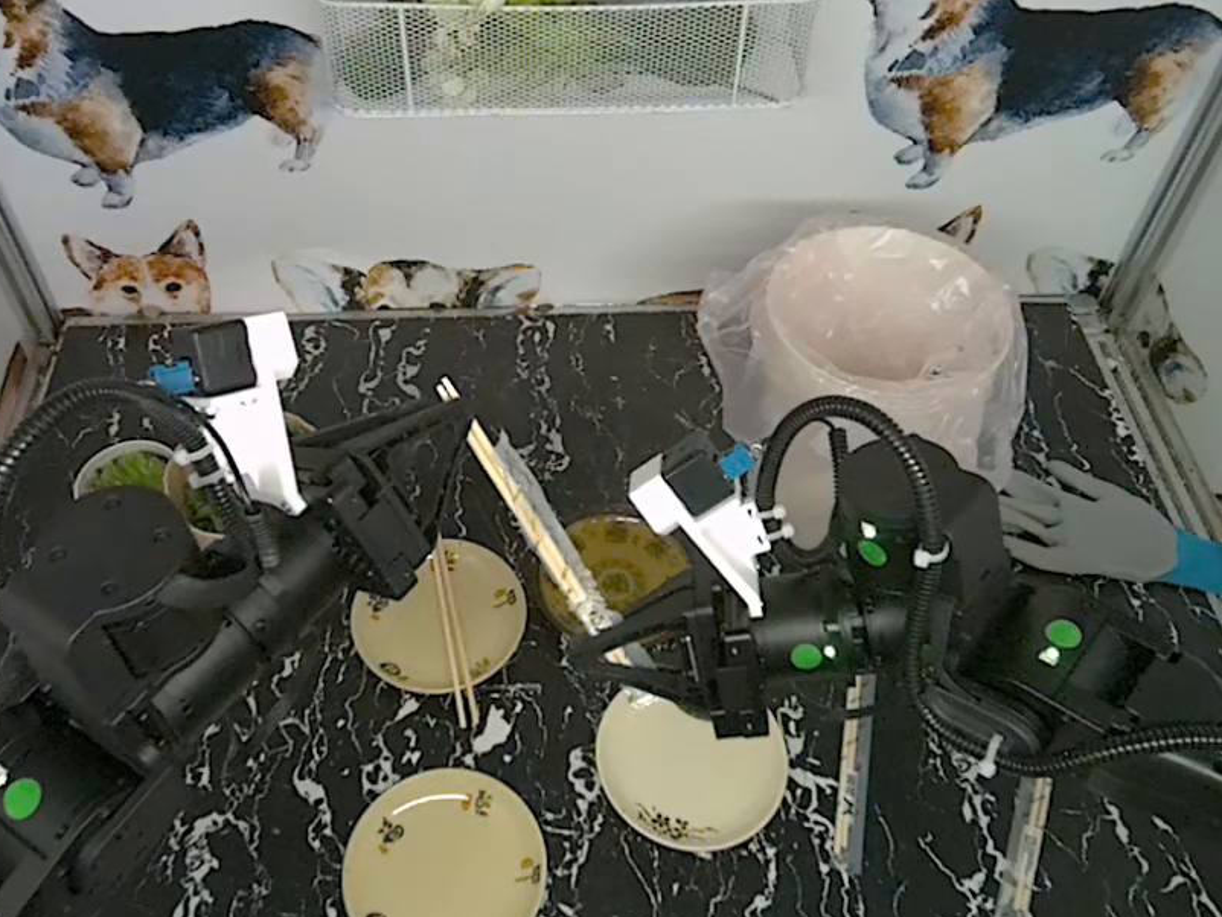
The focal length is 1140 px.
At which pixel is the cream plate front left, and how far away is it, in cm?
(441, 862), 85.7 cm
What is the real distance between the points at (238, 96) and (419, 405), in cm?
61.7
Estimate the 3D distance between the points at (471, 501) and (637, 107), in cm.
39.6
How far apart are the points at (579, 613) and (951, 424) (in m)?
0.37
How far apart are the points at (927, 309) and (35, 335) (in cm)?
93.2
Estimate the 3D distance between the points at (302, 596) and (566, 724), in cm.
48.2
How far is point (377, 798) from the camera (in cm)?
88.4
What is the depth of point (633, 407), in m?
1.16
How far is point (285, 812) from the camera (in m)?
0.90
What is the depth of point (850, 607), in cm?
57.9
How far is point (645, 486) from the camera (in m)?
0.58
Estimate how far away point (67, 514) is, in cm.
43.6
